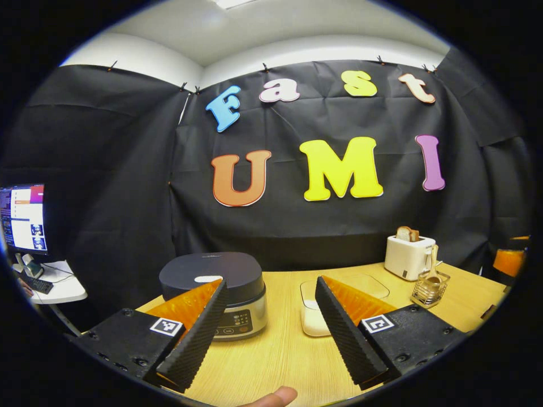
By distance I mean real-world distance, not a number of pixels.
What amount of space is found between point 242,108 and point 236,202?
576 millimetres

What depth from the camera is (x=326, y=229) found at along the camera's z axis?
67.4 cm

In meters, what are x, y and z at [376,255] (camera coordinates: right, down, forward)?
(0.456, 0.256, 0.649)

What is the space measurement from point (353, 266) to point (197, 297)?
0.74 meters

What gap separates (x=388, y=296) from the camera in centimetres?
37.2

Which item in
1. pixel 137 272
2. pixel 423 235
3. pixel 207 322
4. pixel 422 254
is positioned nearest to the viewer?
pixel 207 322

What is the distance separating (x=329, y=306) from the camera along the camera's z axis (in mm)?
98

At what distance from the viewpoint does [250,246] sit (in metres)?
0.75

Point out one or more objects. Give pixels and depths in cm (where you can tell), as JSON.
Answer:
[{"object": "rice cooker", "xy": [242, 282], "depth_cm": 25.8}, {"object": "white toaster", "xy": [408, 256], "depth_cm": 43.7}, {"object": "clear lidded container", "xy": [314, 320]}, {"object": "wooden table", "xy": [275, 350]}, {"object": "chopstick holder", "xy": [430, 289]}]

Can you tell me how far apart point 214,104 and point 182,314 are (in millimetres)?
1136

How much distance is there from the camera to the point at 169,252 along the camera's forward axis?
2.638ft

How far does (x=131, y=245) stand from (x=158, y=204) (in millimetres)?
278

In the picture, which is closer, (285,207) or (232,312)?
(232,312)

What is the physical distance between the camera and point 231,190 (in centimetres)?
79.0

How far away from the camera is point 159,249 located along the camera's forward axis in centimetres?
76.2

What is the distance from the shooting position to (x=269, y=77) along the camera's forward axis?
2.623 feet

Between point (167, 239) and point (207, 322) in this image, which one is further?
point (167, 239)

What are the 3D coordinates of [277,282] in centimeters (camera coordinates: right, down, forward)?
(2.1, 33.0, 59.8)
